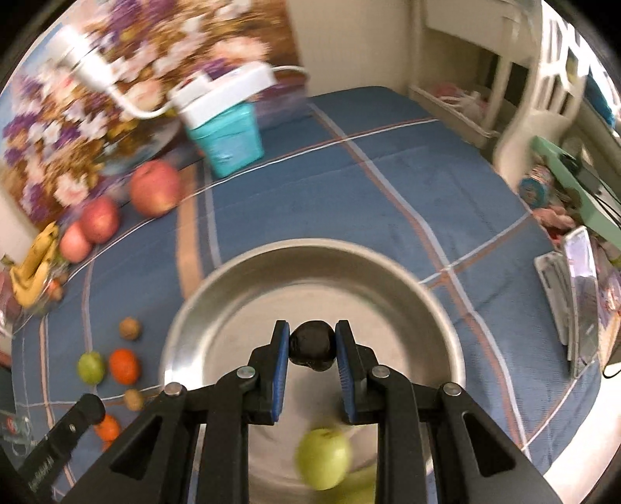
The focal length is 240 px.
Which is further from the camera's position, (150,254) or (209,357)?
(150,254)

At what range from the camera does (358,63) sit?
1.068 feet

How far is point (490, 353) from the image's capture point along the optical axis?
0.497 feet

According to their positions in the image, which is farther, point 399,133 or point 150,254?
point 399,133

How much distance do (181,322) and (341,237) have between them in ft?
0.519

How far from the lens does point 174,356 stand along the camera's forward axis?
0.536ft

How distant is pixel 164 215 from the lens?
268mm

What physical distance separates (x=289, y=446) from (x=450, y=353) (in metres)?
0.140

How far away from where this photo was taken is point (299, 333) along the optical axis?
112mm

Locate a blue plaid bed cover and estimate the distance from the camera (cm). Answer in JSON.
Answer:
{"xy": [388, 175], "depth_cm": 25.0}

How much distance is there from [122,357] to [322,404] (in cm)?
19.2

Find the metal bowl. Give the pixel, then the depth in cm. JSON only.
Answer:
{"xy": [202, 302], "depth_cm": 18.2}

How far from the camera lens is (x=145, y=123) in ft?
0.769

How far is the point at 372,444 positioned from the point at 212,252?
0.736 ft

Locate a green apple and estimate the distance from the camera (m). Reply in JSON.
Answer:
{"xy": [324, 458], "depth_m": 0.115}

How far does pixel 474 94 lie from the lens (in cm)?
28.0

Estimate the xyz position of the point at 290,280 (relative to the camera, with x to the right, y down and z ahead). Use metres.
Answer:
(-0.016, 0.012, 0.201)

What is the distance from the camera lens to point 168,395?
6.1cm

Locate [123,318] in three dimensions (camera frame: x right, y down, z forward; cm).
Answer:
(-21.6, 6.1, 21.1)

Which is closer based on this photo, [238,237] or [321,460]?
[321,460]
